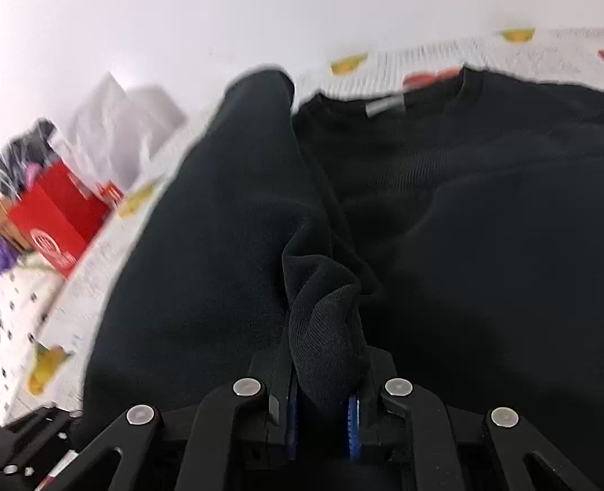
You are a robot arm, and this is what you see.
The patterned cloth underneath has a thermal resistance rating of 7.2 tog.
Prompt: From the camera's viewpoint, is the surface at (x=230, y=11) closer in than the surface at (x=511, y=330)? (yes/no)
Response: No.

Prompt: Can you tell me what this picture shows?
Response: A gripper is pinching a fold of a black sweatshirt that is lying on a patterned cloth.

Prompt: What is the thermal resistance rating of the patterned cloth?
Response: 7.2 tog

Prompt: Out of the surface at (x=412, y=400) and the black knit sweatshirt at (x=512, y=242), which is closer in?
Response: The surface at (x=412, y=400).

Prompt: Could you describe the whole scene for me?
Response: A dark sweatshirt is spread over a pale cloth with colourful printed shapes, and a black gripper holds a bunched-up part of it in the foreground. To the left there is a red item with a round white logo, a whitish plastic bag and some other clutter. A plain pale wall is behind everything.

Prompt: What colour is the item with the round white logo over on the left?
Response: It is red.

